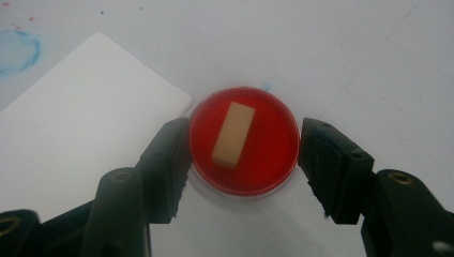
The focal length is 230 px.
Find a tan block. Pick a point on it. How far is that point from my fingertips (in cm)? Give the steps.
Where the fingertips would meet: pixel (245, 141), depth ~ 11.2 cm
Tan block: pixel (232, 134), depth ~ 13.3 cm
Forward = object depth - fingertip depth = 13.3 - 11.2 = 2.1 cm
Right of the fingertips ~ -0.5 cm
Down from the fingertips ~ -0.3 cm
Straight-line distance = sqrt(forward**2 + right**2 + down**2) = sqrt(2.1**2 + (-0.5)**2 + (-0.3)**2) = 2.2 cm
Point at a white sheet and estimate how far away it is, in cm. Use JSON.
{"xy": [75, 117], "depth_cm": 17.2}
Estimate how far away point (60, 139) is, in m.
0.166
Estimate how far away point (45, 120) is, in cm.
17.0
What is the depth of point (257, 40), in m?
0.199
